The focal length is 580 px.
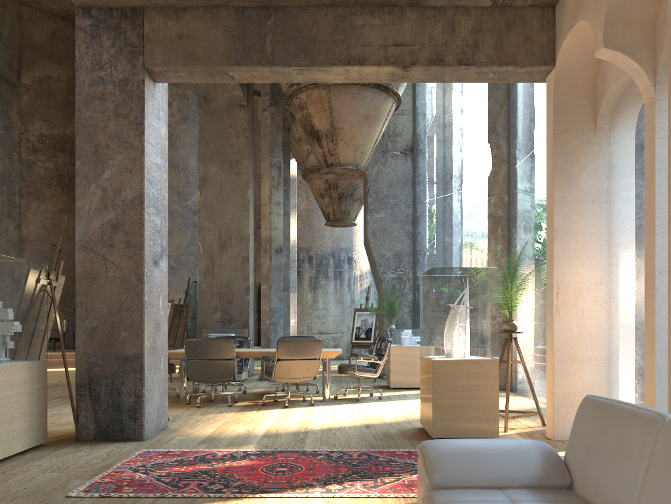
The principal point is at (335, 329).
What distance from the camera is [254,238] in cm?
1949

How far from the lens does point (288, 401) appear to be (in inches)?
311

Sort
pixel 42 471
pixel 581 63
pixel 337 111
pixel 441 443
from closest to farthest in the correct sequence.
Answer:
pixel 441 443 < pixel 42 471 < pixel 581 63 < pixel 337 111

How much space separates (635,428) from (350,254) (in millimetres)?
17132

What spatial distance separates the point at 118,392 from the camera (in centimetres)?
512

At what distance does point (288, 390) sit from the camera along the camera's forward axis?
761cm

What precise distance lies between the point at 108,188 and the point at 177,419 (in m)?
2.57

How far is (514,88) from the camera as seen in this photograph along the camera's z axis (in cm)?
2311

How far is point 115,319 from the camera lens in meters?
5.12

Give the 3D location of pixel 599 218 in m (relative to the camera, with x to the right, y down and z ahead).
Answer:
(2.36, -1.00, 5.16)

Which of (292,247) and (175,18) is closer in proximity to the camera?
(175,18)

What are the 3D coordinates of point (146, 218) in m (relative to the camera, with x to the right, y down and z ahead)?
(-1.70, -1.00, 5.17)

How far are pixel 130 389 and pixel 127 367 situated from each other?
194mm

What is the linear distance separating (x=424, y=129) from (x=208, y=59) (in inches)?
900

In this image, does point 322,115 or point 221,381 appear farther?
point 322,115

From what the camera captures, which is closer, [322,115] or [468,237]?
[322,115]

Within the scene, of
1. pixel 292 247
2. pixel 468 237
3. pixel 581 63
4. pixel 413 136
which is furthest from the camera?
pixel 468 237

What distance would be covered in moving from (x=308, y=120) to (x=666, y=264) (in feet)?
22.0

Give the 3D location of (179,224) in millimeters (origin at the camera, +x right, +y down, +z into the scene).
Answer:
(-5098, -3463, 18863)

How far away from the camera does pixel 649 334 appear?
4.27m

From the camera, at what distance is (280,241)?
446 inches

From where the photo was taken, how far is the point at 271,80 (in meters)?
5.38

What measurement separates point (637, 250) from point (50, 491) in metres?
29.8
